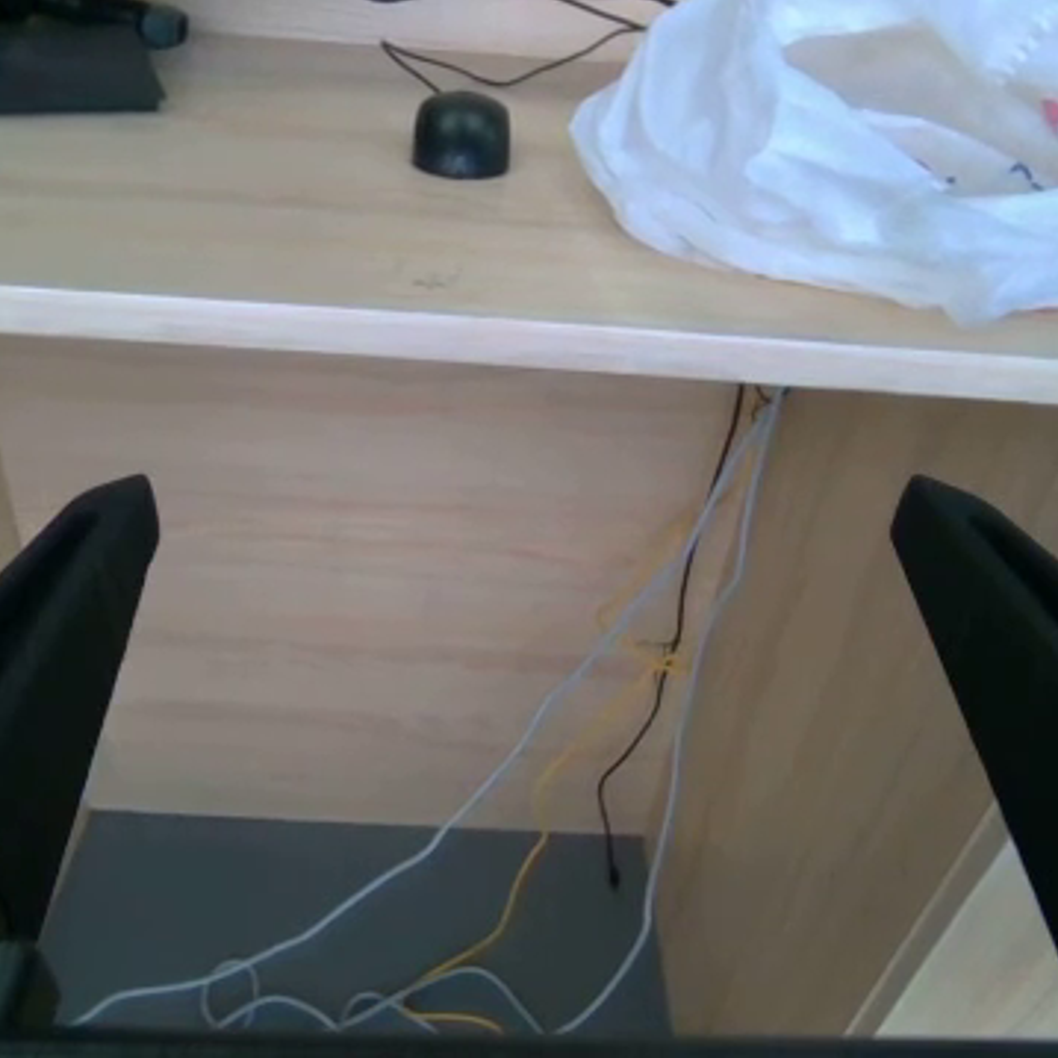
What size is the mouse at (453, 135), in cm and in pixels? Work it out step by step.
Real size ≈ 4.7 cm
Edge pixels: (417, 135), (508, 135)
Apparent size = 508 - 417 = 91 px
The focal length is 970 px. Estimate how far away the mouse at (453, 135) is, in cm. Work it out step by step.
Distance from the camera = focal length * real size / apparent size = 970 * 4.7 / 91 = 50.1 cm
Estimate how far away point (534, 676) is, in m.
1.11
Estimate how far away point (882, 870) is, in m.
0.66
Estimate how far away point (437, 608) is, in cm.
105.5
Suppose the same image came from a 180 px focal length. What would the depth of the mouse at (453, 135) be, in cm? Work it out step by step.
Distance from the camera = focal length * real size / apparent size = 180 * 4.7 / 91 = 9.3 cm
